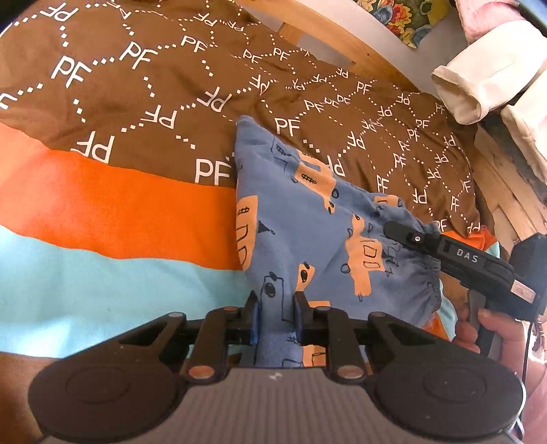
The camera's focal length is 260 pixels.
1. Find the distance between the surface at (240,204) and the camera. Use cm. Leave out the unit.
17.3
2. Find the distance between the surface at (133,105) and the camera. Use cm. Leave out the unit.
17.1
3. Find the distance between the surface at (153,70) and the camera. Use cm. Leave out the unit.
17.9
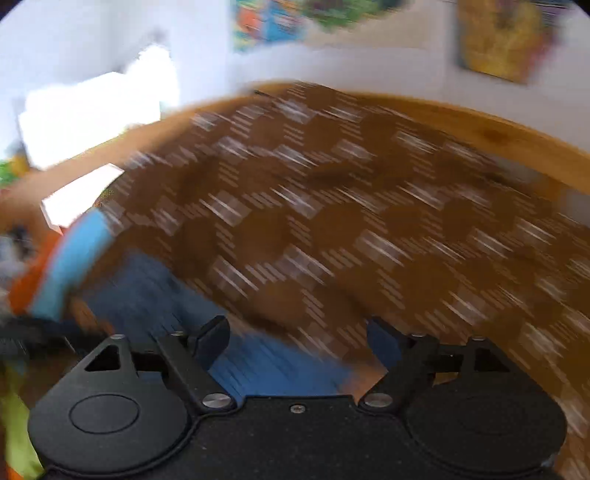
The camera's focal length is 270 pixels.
4. Find the distance between the surface at (414,148) and the camera. Use cm. Leave out the unit.
30.5
5. Find the distance between the surface at (142,325) and the camera. Use cm. Leave out the unit.
22.1
6. Find the distance between the surface at (219,210) and the camera. Use cm. Leave out the unit.
28.9
